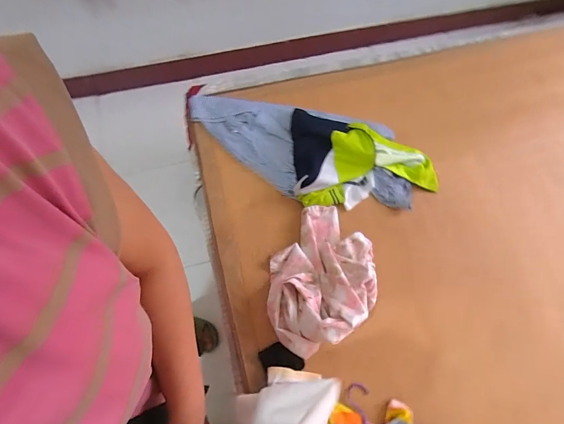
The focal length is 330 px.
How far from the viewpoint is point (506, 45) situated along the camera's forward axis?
1.139m

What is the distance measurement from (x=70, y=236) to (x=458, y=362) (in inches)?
35.45

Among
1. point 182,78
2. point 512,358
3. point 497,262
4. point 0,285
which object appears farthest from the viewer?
point 182,78

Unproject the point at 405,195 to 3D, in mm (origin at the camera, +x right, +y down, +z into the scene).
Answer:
(365, -48, 964)

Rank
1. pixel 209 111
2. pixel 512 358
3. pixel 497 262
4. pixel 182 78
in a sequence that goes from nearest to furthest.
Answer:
pixel 512 358, pixel 497 262, pixel 209 111, pixel 182 78

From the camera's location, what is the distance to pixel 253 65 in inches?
65.43

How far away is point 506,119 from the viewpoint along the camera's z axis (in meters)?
1.100

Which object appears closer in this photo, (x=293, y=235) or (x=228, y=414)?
(x=293, y=235)

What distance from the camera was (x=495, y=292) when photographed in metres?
0.875

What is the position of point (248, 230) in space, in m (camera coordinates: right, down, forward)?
(-0.094, 0.052, 0.923)

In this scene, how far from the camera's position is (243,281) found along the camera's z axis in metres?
0.866

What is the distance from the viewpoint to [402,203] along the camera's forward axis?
959 millimetres

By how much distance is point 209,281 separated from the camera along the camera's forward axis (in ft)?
4.076

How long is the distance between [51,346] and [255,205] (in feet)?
2.491

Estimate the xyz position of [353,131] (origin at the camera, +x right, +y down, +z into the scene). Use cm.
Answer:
(20.4, -23.0, 93.5)

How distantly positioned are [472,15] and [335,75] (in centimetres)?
107.9

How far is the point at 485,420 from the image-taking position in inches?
30.12

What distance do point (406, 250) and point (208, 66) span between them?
1264 mm

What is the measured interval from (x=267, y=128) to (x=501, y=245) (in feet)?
2.497

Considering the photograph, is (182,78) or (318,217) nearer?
(318,217)

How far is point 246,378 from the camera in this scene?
766 millimetres

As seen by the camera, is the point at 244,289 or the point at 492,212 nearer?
the point at 244,289

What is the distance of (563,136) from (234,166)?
1.073 meters
